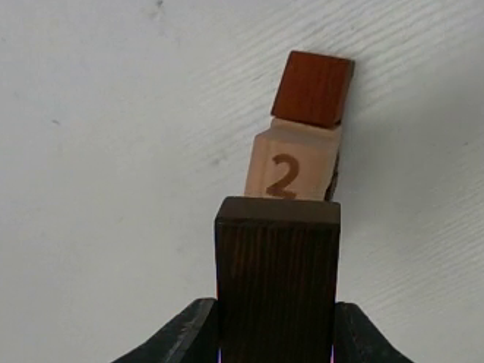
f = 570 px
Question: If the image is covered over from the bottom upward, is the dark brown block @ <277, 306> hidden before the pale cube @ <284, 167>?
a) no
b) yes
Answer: b) yes

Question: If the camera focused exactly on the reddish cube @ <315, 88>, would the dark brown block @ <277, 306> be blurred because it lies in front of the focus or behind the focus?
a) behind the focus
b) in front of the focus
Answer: b) in front of the focus

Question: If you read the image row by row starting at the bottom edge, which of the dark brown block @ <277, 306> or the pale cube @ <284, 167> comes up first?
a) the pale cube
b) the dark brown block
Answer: b) the dark brown block

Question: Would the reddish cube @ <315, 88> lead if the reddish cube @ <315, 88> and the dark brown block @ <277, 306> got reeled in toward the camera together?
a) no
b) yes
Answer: a) no

